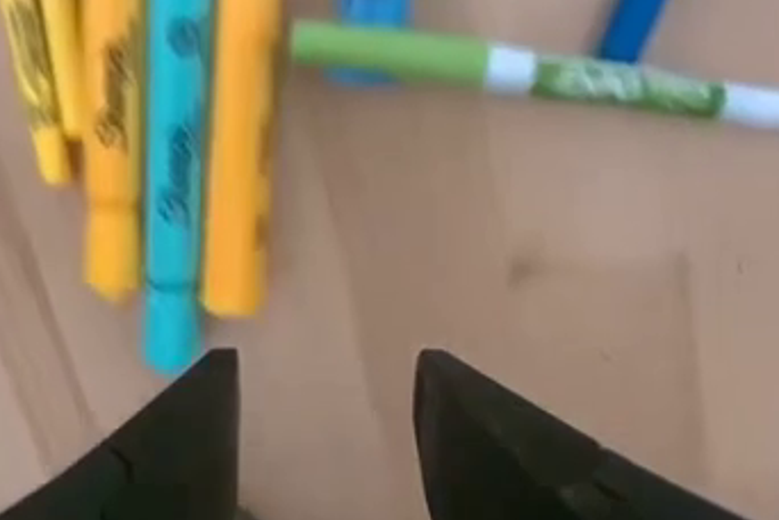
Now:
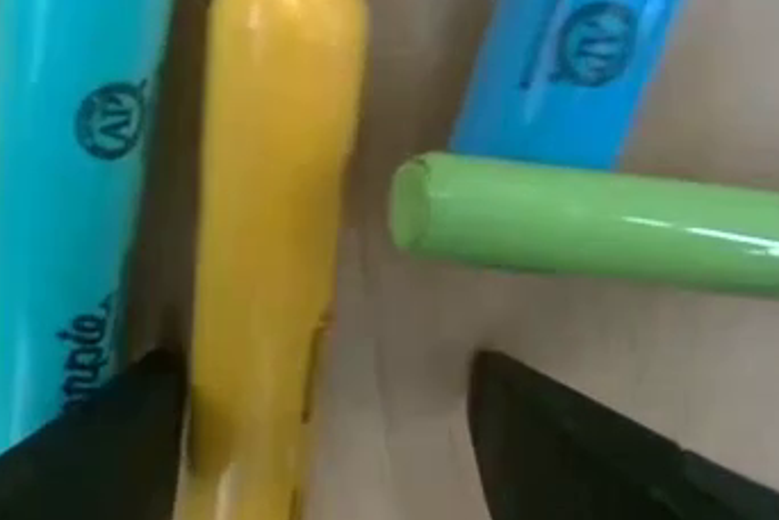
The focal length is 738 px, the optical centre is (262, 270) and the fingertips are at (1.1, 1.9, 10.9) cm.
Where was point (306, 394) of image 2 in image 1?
[262, 159]
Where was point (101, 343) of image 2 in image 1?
[192, 147]
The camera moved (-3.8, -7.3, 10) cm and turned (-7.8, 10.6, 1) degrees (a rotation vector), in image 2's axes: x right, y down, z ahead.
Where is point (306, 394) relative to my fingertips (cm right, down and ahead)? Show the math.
In image 1: (262, 159)
Lens distortion: small
Corrected for the turn = (262, 159) rotated by (7.8, -10.6, -1) degrees = (119, 51)
Shift in y = 51 − 394 = -343 px
Pixels from centre = 51 − 270 = -219 px
Depth = (focal length × move down − pixels from centre × move ahead) / shift = (738 × (-7.3) − (-219) × 10) / (-343) = (-5387.4 − (-2190)) / (-343) = -3197.4 / (-343) = 9.3 cm
Right of the camera = (x − centre x) × depth / focal length = (306 − 262) × 9.3 / 738 = 0.6 cm
Down from the camera = (y − centre y) × depth / focal length = (394 − 270) × 9.3 / 738 = 1.6 cm
Offset = (right, down, depth) − fingertips = (0.6, 1.6, 9.3) − (1.1, 1.9, 10.9) = (-0.5, -0.3, -1.6) cm
If I closed now, would that point be between the fingertips? yes
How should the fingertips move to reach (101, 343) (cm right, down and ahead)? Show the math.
In image 1: (192, 147)
Lens distortion: small
Corrected for the turn = (192, 147) rotated by (7.8, -10.6, -1) degrees = (42, 36)
Shift in y = 36 − 343 = -307 px
Pixels from centre = 36 − 270 = -234 px
Depth = (focal length × move down − pixels from centre × move ahead) / shift = (738 × (-7.3) − (-234) × 10) / (-307) = (-5387.4 − (-2340)) / (-307) = -3047.4 / (-307) = 9.9 cm
Right of the camera = (x − centre x) × depth / focal length = (101 − 262) × 9.9 / 738 = -2.2 cm
Down from the camera = (y − centre y) × depth / focal length = (343 − 270) × 9.9 / 738 = 1.0 cm
Offset = (right, down, depth) − fingertips = (-2.2, 1.0, 9.9) − (1.1, 1.9, 10.9) = (-3.3, -0.9, -1.0) cm
If I closed now, would that point be between the fingertips? maybe
